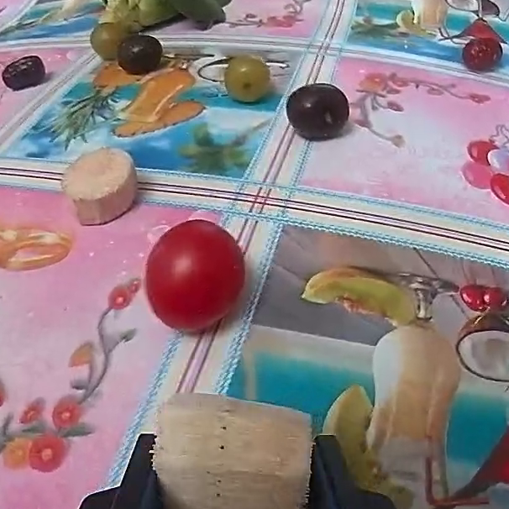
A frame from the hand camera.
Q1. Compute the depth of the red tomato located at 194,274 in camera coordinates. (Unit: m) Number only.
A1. 0.144

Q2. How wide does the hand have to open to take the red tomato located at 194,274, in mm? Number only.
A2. 32

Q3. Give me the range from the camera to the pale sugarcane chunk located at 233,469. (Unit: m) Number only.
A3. 0.102

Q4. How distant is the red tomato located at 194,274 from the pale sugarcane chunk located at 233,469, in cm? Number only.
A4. 6.1

